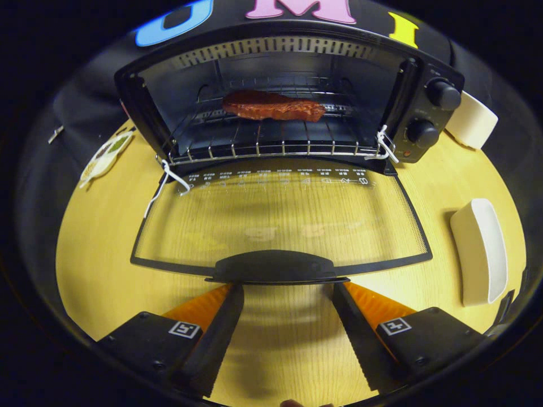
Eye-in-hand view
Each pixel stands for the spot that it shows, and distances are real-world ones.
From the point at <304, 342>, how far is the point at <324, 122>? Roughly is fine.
12 in
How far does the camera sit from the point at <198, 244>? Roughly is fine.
7 in
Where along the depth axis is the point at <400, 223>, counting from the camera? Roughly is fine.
6 in
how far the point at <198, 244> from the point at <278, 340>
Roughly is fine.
5 in
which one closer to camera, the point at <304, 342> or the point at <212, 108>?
the point at <304, 342>
